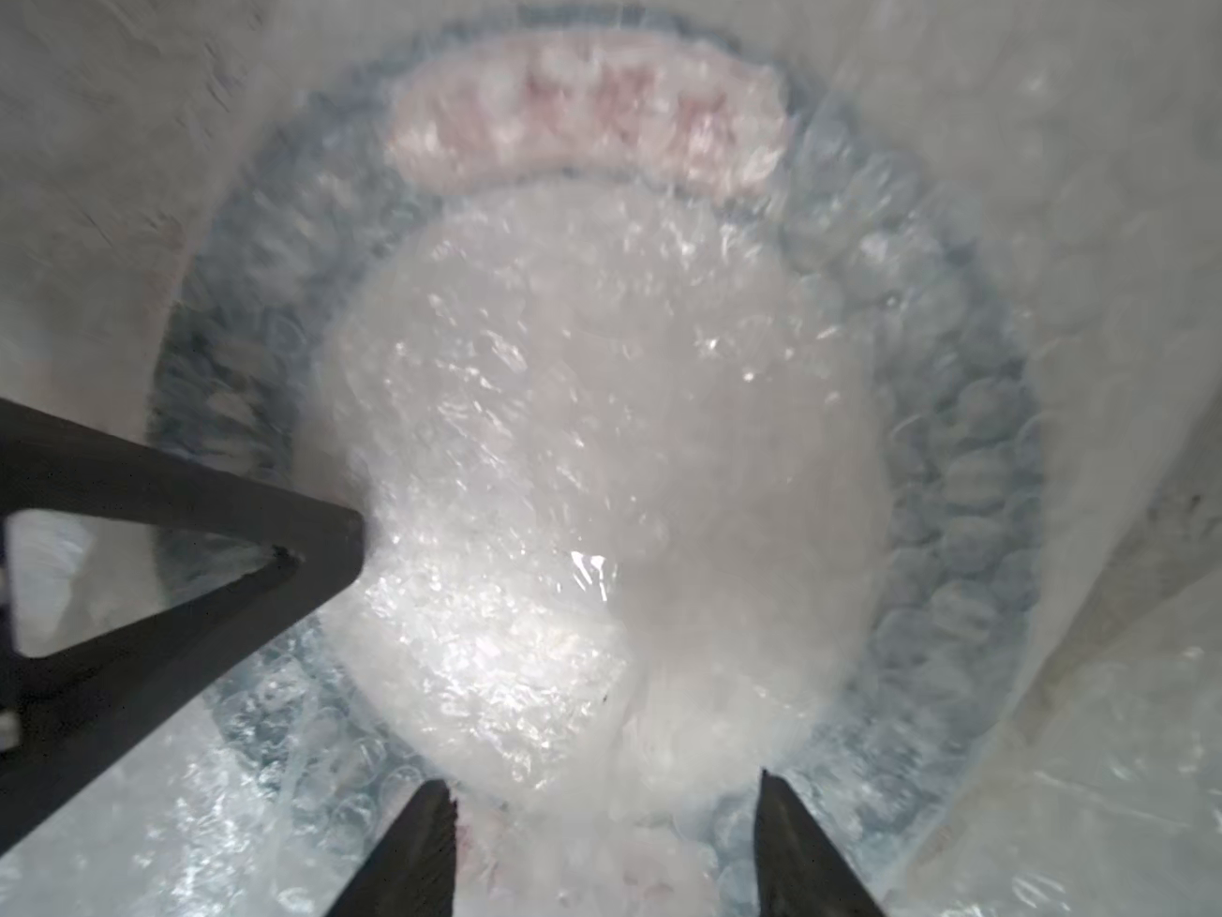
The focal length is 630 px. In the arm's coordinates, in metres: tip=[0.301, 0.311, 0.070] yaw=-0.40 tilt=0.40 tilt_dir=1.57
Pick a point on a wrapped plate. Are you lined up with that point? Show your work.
Wrapped plate: pixel (601, 433)
Spot straight below the gripper: (642, 648)
Offset right in the picture ≈ -0.010 m
Offset up in the picture ≈ 0.046 m
Picture right, in the arm's axes = (cos(yaw), sin(yaw)) = (cos(-0.40), sin(-0.40)) = (0.921, -0.389)
Picture up, in the arm's axes = (-sin(yaw), cos(yaw)) = (0.389, 0.921)
Move = offset right × picture right + offset up × picture up = -0.010 × (0.921, -0.389) + 0.046 × (0.389, 0.921) = (0.009, 0.046) m
Target = tip + move = (0.301, 0.311) + (0.009, 0.046) = (0.310, 0.357) m
Distance to move = √(0.009² + 0.046²) = 0.047 m
Lined up (within 0.02 m)? 0.047 ≥ 0.02, so no
